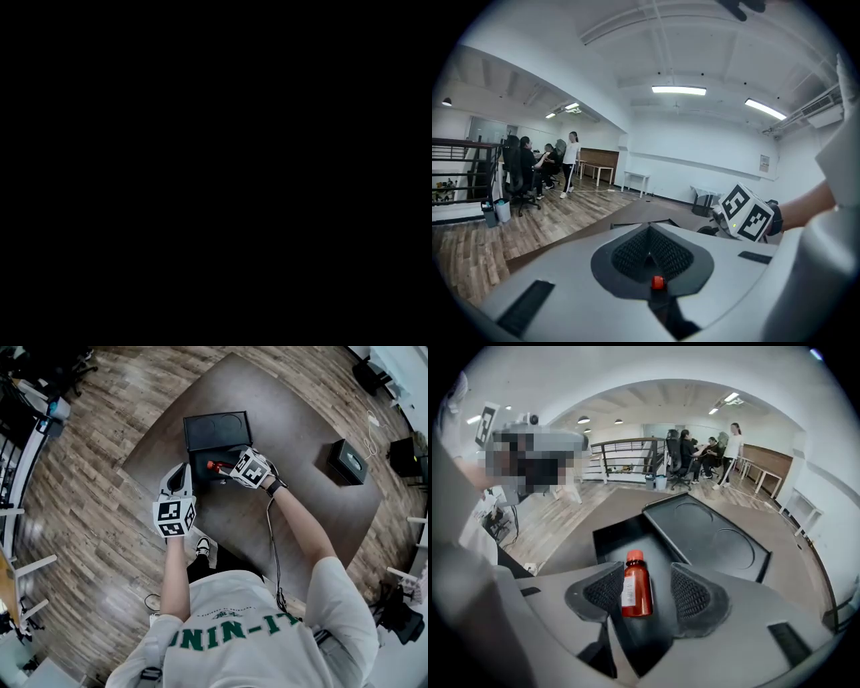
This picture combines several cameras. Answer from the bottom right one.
nearest pick (the spot at pixel (738, 498), the spot at pixel (718, 484)) = The spot at pixel (738, 498)
closest to lens, the spot at pixel (688, 445) or the spot at pixel (686, 537) = The spot at pixel (686, 537)
direct distance the spot at pixel (686, 537)–the spot at pixel (718, 484) = 2.94 metres
the spot at pixel (680, 446) distance from lens = 1.74 metres
the spot at pixel (671, 540) depth (from camera) = 0.16 metres
the spot at pixel (693, 544) camera distance = 0.15 metres
direct distance the spot at pixel (680, 446)–the spot at pixel (688, 445) = 0.17 metres
